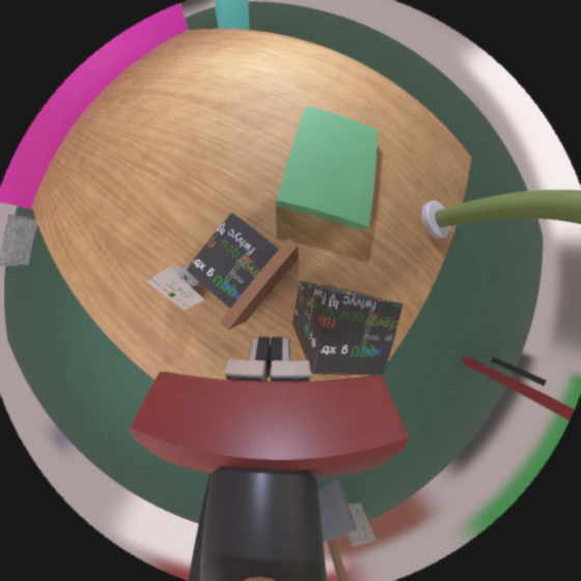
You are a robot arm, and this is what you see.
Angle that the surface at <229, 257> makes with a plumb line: 90 degrees
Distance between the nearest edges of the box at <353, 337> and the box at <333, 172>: 0.112 metres
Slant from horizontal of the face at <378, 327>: 0 degrees
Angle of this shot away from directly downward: 8 degrees
